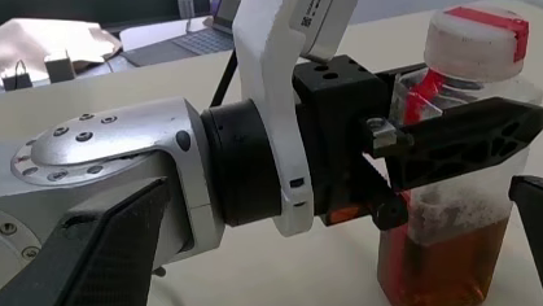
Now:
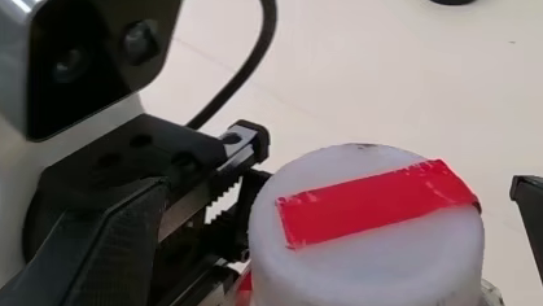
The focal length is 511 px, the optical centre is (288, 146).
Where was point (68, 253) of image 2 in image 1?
on the gripper
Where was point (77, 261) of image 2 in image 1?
on the gripper
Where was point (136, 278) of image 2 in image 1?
on the gripper
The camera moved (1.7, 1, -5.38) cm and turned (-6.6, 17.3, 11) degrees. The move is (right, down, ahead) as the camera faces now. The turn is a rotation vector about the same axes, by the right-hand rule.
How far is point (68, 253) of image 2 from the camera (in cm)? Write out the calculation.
In image 1: it moves with the camera, so can't triangulate
Depth ≈ 6.7 cm
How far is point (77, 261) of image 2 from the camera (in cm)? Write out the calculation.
In image 1: it moves with the camera, so can't triangulate
Depth ≈ 6.6 cm
